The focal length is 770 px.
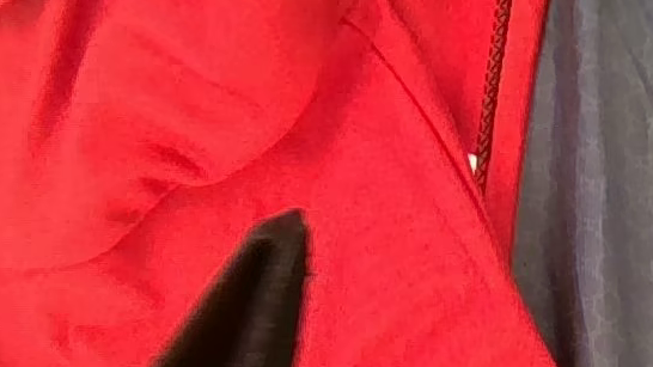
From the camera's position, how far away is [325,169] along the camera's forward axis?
19.2cm

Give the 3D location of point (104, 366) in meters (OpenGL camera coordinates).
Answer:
(-0.058, -0.048, -0.208)

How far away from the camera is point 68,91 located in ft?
0.681

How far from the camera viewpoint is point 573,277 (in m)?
0.178

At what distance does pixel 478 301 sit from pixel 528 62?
0.061m

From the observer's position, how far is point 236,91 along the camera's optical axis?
0.587 feet

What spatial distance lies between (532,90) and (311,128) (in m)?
0.055

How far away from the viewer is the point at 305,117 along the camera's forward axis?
0.638 ft

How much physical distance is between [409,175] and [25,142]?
3.78 inches

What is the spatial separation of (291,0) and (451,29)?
0.146ft

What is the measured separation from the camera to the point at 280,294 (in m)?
0.102

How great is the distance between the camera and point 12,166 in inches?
8.11

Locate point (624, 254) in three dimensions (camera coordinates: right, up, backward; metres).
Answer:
(0.072, -0.017, -0.177)

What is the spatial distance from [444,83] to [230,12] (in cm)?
5.3

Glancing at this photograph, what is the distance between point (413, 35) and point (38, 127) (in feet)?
0.313

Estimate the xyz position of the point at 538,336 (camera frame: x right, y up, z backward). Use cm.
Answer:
(4.9, -3.5, -17.1)

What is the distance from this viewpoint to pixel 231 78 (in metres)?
0.176

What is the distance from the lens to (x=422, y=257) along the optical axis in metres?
0.179
